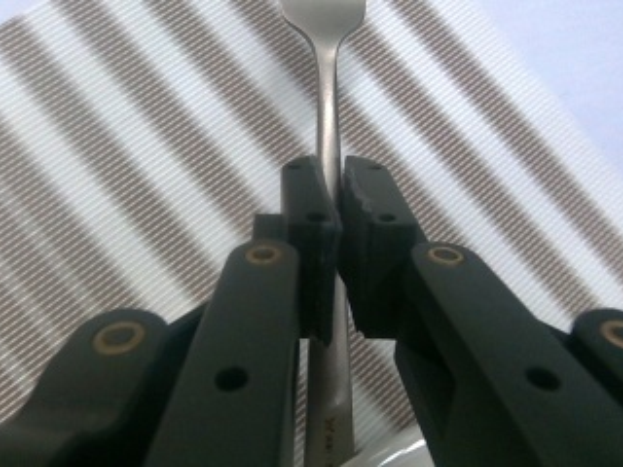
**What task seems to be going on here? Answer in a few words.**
Picking up or placing a utensil

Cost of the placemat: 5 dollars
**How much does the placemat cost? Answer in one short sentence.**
The placemat costs 5 dollars.

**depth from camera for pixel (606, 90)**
Measured from the camera, pixel (606, 90) is 153 millimeters away.

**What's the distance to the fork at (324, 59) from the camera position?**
From the lens, the fork at (324, 59) is about 118 millimeters away.

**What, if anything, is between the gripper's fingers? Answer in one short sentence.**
The handle of a metal utensil that looks like a fork is between the gripper's fingers.

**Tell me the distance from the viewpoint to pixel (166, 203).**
The estimated depth of pixel (166, 203) from the camera is 127 millimeters.

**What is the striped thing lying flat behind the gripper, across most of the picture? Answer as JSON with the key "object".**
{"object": "striped cloth or placemat"}

